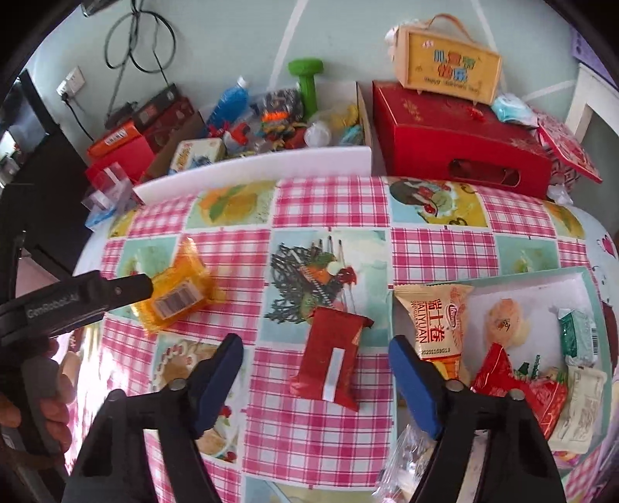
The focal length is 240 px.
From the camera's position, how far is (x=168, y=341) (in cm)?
21.7

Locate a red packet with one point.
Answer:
[514, 383]

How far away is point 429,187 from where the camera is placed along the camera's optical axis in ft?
0.805

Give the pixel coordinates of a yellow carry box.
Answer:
(444, 65)

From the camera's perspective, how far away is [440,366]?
0.454ft

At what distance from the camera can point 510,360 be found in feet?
0.506

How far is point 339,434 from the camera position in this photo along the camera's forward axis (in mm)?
162

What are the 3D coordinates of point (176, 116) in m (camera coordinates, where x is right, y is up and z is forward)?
(-0.335, 0.381, 0.415)

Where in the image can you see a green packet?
(576, 336)

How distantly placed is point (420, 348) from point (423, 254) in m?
0.103

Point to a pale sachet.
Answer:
(580, 406)

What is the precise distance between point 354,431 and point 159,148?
594 millimetres

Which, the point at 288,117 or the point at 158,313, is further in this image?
the point at 288,117

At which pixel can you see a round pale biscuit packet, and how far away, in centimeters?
(503, 317), 15.5 centimeters

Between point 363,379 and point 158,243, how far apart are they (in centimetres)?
29.4

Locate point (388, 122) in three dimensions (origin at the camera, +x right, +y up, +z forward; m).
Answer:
(0.116, 0.232, 0.303)

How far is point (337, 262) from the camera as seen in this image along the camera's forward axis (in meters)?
0.228

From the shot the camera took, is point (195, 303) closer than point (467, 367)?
No

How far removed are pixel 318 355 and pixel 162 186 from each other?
355 millimetres

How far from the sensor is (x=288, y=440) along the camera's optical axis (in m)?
0.164

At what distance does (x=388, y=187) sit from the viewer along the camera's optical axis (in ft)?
0.821

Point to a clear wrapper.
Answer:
(402, 464)

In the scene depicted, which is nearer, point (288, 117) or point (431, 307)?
point (431, 307)
